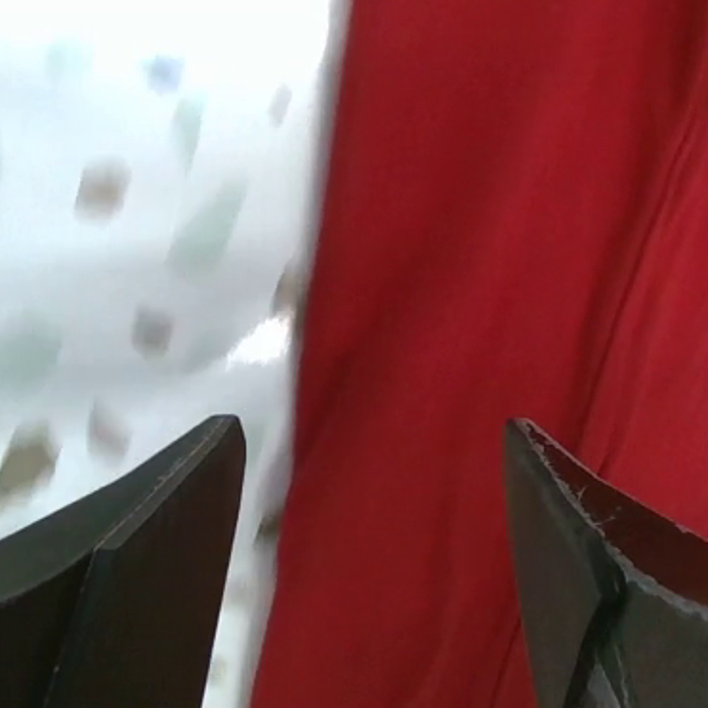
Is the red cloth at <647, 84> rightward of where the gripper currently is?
yep

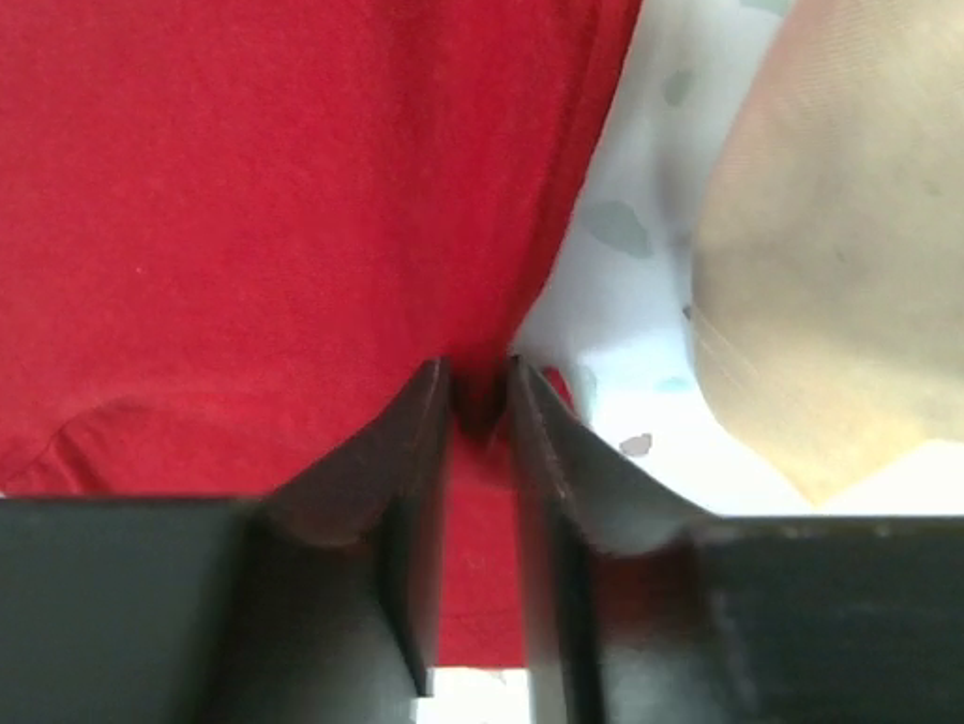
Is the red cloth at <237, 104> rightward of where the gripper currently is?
nope

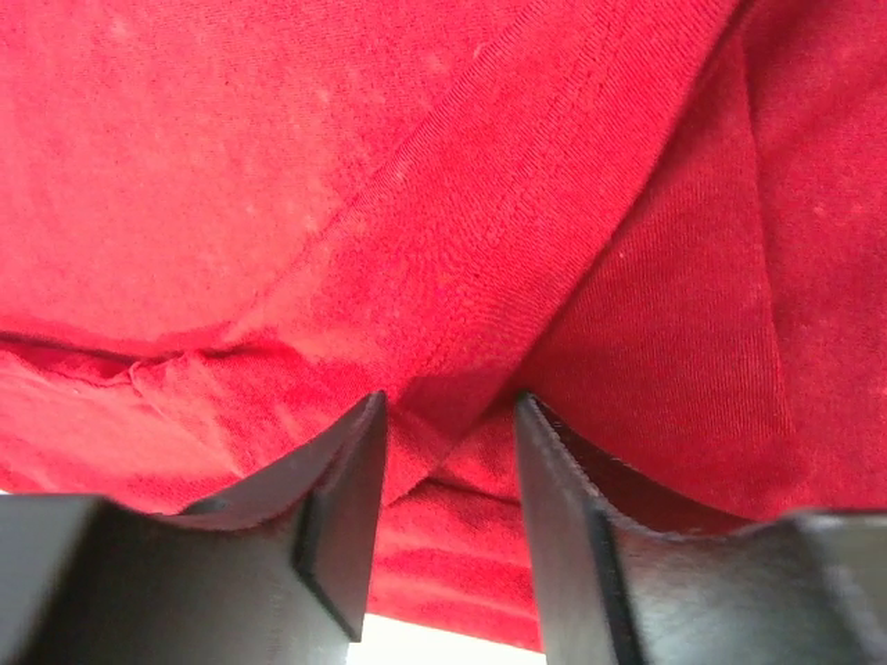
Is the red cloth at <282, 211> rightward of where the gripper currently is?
nope

